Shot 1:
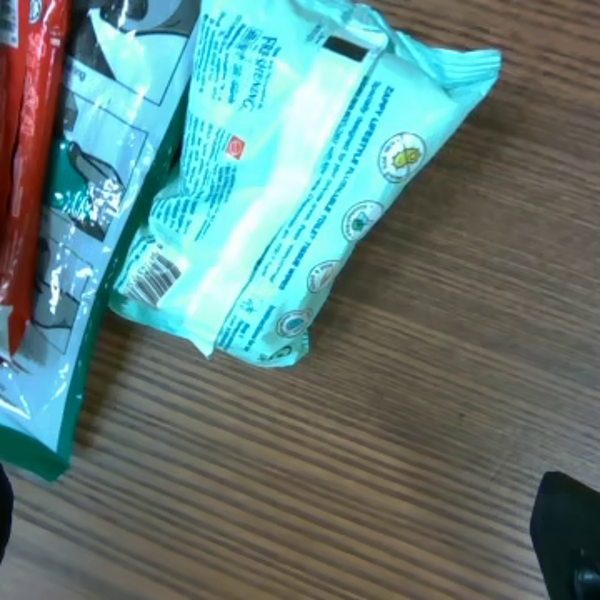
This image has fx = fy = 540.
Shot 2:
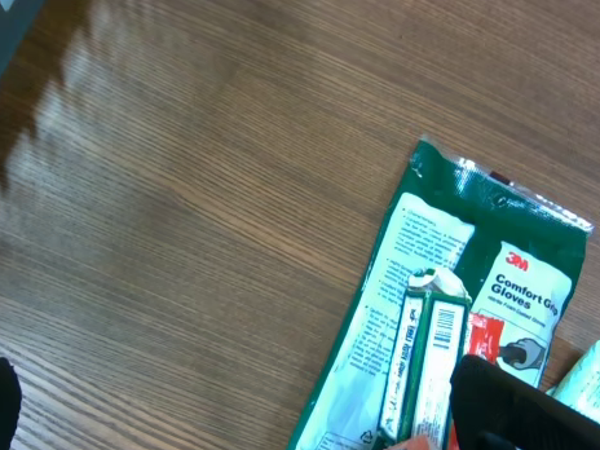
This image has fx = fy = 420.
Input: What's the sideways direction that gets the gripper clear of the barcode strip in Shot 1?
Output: right
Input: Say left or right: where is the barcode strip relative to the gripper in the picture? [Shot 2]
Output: right
